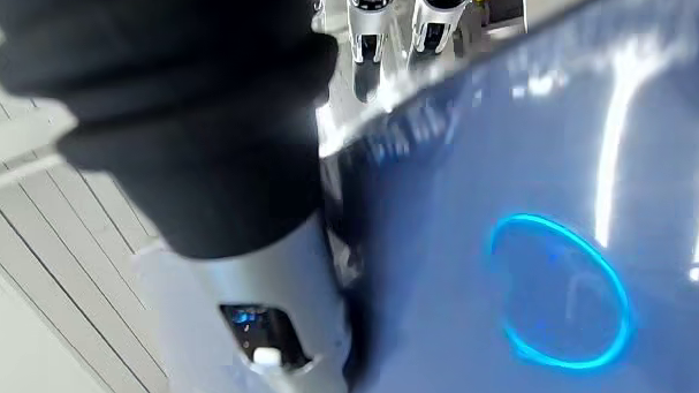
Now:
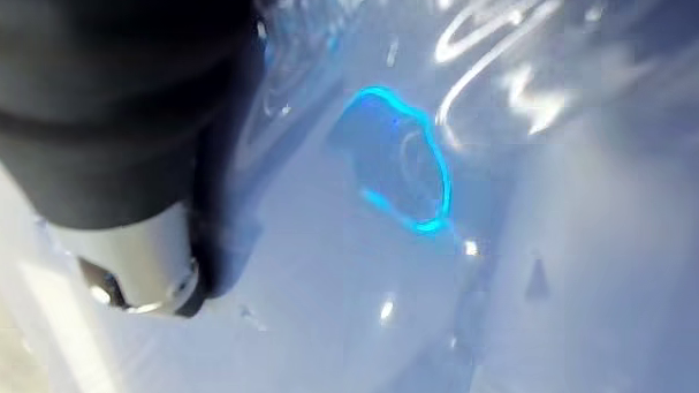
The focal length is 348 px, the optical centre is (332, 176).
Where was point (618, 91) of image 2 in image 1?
out of view
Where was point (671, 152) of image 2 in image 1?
out of view
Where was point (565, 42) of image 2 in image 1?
out of view
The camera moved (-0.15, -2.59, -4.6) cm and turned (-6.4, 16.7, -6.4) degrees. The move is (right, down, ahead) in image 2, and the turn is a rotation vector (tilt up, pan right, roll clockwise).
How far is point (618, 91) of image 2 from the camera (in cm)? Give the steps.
In image 1: out of view, so can't triangulate
Estimated depth ≈ 12.4 cm
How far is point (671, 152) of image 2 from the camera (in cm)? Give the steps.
In image 1: out of view, so can't triangulate
Estimated depth ≈ 12.5 cm
